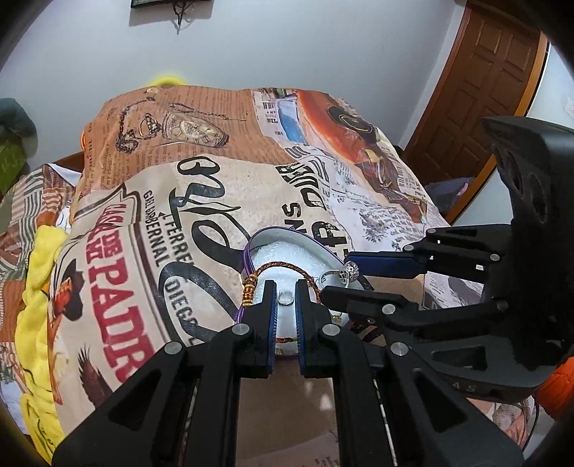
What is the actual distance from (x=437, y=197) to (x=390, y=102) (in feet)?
2.900

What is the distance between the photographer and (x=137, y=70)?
26.80 inches

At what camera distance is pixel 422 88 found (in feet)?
4.700

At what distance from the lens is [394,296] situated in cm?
10.4

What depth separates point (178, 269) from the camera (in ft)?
0.518

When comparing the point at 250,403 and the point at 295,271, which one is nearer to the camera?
the point at 250,403

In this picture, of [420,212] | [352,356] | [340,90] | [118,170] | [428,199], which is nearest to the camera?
[352,356]

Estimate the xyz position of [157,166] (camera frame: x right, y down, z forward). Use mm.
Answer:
(-176, -87, 251)

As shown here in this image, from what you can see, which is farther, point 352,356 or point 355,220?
point 355,220

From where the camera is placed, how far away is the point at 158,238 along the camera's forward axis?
0.162m

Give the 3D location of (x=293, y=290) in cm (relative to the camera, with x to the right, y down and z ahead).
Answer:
(0.5, 4.4, 16.1)

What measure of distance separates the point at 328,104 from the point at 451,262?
60.2 cm

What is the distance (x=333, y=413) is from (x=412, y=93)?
2201 mm

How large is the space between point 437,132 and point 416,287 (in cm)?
200.4

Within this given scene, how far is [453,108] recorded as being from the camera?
49.17 inches

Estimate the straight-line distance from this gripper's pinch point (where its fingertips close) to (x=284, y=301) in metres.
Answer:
0.029

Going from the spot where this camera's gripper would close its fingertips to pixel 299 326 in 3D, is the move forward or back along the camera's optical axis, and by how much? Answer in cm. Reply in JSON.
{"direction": "back", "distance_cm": 4.3}

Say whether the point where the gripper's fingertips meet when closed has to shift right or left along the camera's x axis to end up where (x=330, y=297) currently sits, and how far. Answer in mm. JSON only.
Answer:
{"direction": "right", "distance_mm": 26}

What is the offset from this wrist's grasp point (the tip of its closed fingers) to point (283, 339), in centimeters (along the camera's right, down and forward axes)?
(-0.2, 3.6, 0.3)

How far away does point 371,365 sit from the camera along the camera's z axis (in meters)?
0.062

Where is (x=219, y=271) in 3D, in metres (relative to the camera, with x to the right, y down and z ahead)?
(-0.055, 0.032, 0.172)

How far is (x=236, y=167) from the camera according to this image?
0.886 feet

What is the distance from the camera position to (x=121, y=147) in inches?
10.35

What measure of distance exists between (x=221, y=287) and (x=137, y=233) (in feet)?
0.291

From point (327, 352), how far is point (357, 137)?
56.5 centimetres

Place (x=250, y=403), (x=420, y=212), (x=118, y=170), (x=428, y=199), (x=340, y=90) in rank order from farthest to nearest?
(x=340, y=90), (x=428, y=199), (x=420, y=212), (x=118, y=170), (x=250, y=403)

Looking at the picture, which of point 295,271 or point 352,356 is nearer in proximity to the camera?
point 352,356
